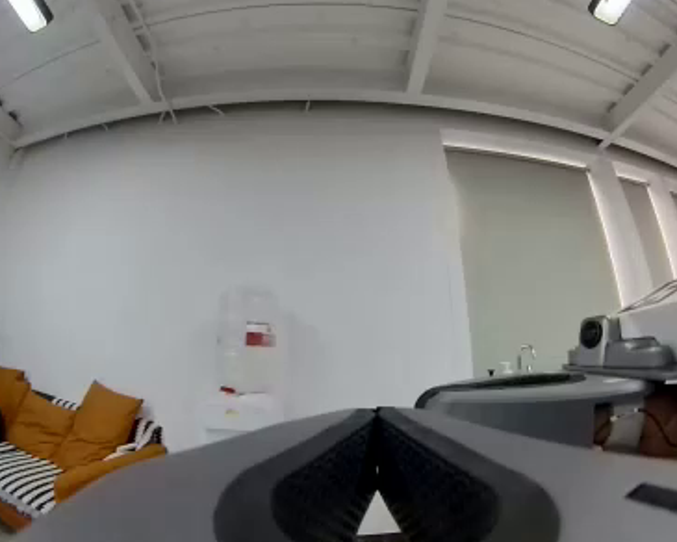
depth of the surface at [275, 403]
It's roughly 124.9 centimeters from the lens.

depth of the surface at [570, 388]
It's roughly 9.0 centimeters from the lens.

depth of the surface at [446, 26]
It's roughly 142.3 centimeters from the lens.

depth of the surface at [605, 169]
It's roughly 182.2 centimeters from the lens.

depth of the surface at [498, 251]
It's roughly 168.9 centimeters from the lens.

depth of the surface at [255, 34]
It's roughly 158.2 centimeters from the lens.

